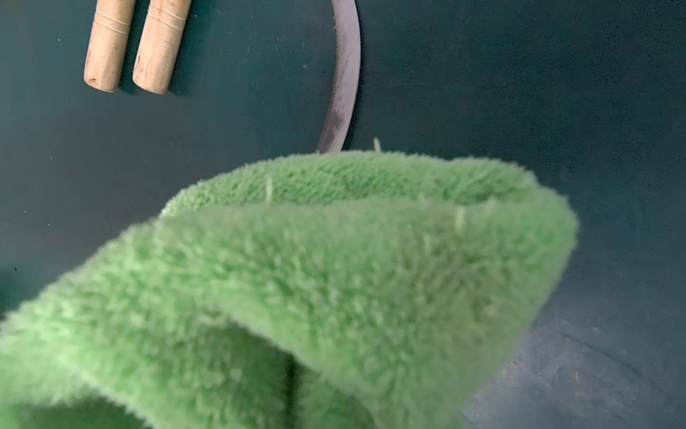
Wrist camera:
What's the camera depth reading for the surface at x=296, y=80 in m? about 0.215 m
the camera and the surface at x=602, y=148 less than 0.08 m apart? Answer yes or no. no
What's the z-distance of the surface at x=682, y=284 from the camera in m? about 0.165 m
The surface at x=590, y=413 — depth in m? about 0.182 m
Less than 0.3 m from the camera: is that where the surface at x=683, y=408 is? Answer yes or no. yes
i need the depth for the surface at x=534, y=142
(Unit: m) about 0.176 m
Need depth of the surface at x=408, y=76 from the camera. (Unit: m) about 0.192 m
